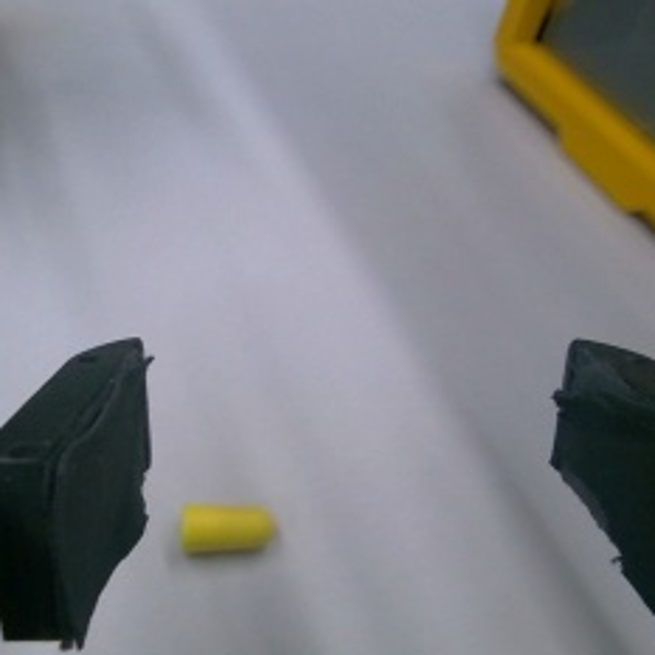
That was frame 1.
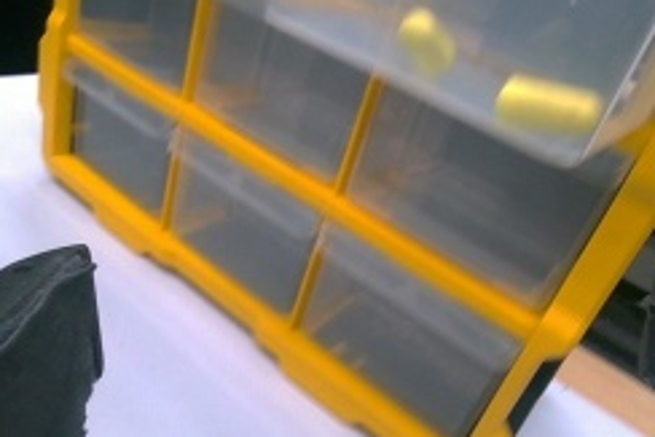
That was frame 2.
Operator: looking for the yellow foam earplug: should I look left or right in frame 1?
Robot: left
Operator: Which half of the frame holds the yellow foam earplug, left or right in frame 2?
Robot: right
